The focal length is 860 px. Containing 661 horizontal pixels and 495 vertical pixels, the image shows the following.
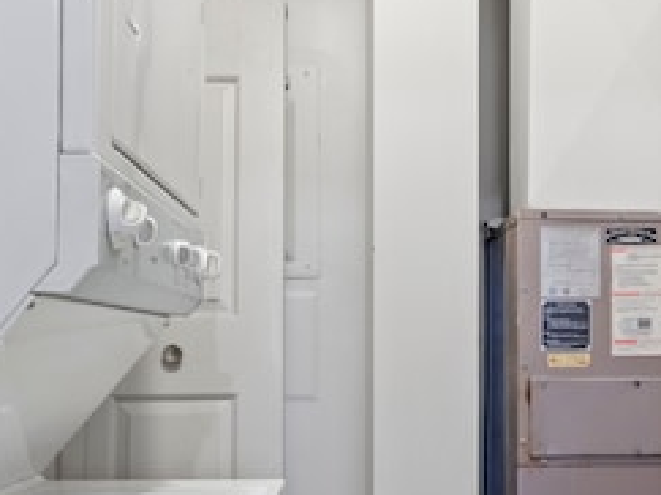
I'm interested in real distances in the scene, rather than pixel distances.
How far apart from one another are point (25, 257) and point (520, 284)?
3.95 ft

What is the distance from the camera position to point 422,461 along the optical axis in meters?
2.11

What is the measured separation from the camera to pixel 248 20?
8.61ft

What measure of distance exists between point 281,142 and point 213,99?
23cm

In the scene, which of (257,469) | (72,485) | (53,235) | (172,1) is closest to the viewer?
(53,235)

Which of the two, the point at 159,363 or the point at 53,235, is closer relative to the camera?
the point at 53,235

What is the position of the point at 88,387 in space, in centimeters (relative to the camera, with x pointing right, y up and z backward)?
(-48, -29, -176)

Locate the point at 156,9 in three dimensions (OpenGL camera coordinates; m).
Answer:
(-0.28, 0.38, -1.51)

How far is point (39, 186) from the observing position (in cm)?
116

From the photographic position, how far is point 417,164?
86.4 inches

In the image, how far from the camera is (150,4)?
1.48m

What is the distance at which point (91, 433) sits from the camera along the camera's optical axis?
8.17 ft

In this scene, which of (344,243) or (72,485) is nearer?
(72,485)

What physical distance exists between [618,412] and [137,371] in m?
1.36

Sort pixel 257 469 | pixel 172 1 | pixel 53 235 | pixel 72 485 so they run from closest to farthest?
1. pixel 53 235
2. pixel 172 1
3. pixel 72 485
4. pixel 257 469

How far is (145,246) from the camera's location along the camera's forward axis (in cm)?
131

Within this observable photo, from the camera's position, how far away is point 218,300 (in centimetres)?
255

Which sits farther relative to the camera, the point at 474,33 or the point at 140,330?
the point at 474,33

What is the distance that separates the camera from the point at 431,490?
209 cm

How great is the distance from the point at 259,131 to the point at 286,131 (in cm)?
14

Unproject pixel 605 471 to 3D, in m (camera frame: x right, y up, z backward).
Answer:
(0.66, -0.53, -1.94)

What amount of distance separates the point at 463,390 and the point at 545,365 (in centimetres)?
24

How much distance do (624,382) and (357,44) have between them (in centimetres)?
136
